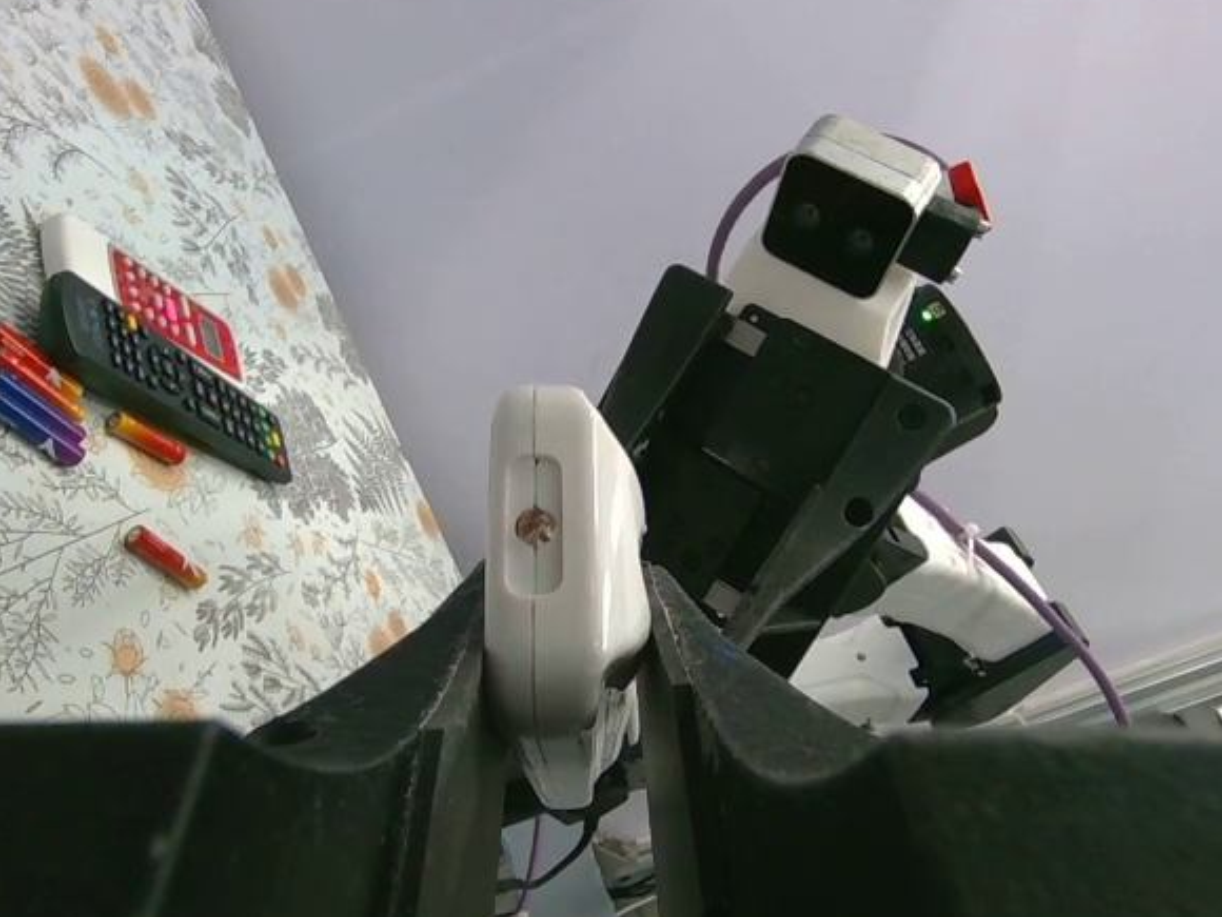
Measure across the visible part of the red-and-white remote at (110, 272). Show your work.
Real size ≈ 12.2 cm
Opposite edges: (41, 235), (233, 340)
Apparent size = √((233 - 41)² + (340 - 235)²) = 219 px
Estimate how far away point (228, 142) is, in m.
0.673
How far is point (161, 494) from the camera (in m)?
0.403
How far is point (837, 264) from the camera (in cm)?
25.9
